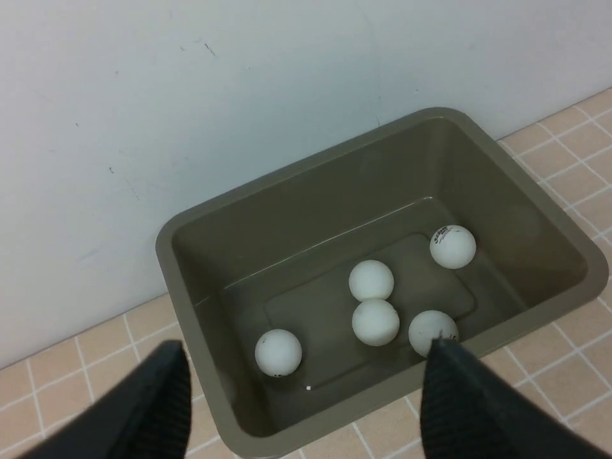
<question>camera to the spot at pixel (x=524, y=424) distance pls
Use mm. Reply in plain English.</question>
<answer>83 mm or so.</answer>
<question>which of the spot at pixel (x=381, y=320) and the spot at pixel (x=135, y=48) does the camera see from farther away
Reply in plain English.</question>
<answer>It's the spot at pixel (x=381, y=320).</answer>
<question>What is the direct line distance between the spot at pixel (x=524, y=145) and the spot at pixel (x=412, y=210)? Use mm. Reply in plain English.</question>
<answer>roughly 146 mm</answer>
<question>How far would I have to move to get from the spot at pixel (x=381, y=320) to the spot at pixel (x=524, y=424) in a straight line? Use mm. Reply in plain English.</question>
<answer>Roughly 406 mm in a straight line.</answer>
<question>Distance from camera: which is greater, the spot at pixel (x=524, y=145) or the spot at pixel (x=192, y=237)? Reply in plain English.</question>
<answer>The spot at pixel (x=524, y=145), I'd say.</answer>
